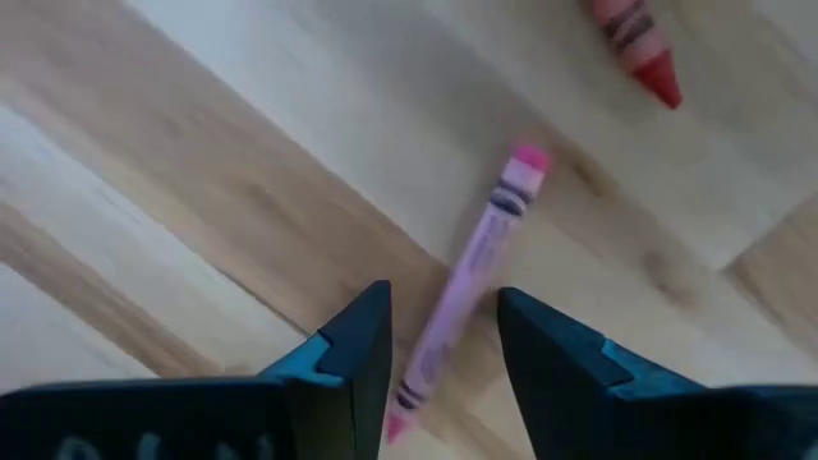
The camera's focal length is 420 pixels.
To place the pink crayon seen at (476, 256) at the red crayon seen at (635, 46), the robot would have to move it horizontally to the right in the image.
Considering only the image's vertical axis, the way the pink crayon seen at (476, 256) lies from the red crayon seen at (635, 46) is down.
